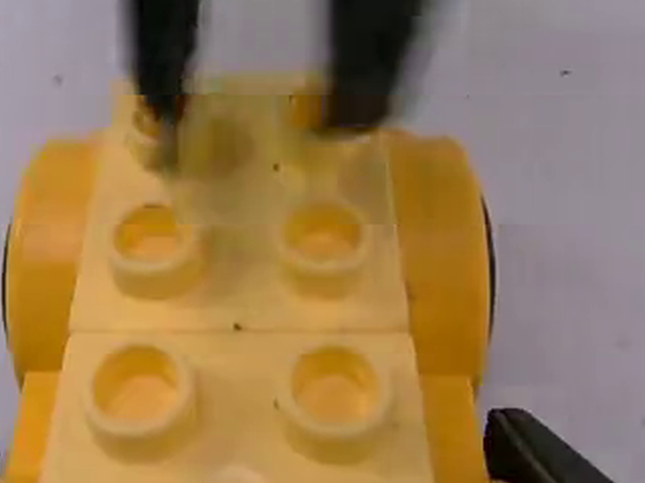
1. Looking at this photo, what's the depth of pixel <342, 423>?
2.8 in.
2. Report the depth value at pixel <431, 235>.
3.6 in.
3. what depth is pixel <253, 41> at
6.4 in.
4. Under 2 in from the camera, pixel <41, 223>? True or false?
False.
